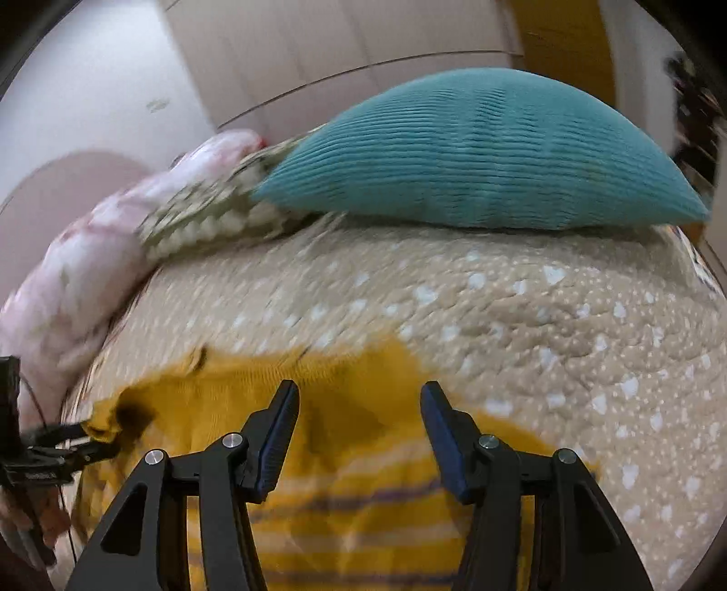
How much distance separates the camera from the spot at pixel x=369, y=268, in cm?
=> roughly 24.3 centimetres
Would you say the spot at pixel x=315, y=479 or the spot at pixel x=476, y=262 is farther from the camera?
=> the spot at pixel x=476, y=262
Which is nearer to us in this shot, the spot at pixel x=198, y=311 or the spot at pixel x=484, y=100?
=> the spot at pixel x=484, y=100
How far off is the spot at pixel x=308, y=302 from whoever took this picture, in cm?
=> roughly 25.2 centimetres
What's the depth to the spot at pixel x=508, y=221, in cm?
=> roughly 19.9 centimetres
